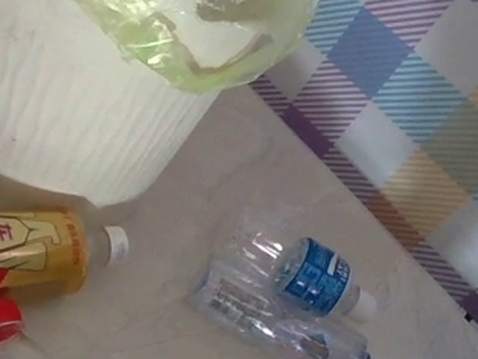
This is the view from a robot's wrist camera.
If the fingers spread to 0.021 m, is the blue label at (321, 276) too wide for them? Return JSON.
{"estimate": true}

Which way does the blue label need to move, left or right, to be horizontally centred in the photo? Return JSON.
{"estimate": "left"}

